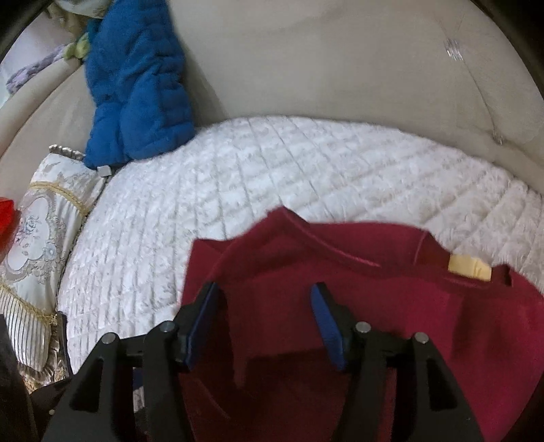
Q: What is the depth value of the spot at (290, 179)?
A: 20.6 cm
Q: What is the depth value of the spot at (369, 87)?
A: 18.7 cm
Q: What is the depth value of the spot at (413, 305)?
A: 9.0 cm
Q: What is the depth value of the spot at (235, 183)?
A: 23.1 cm
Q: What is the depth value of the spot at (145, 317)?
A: 17.5 cm
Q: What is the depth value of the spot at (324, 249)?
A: 12.2 cm
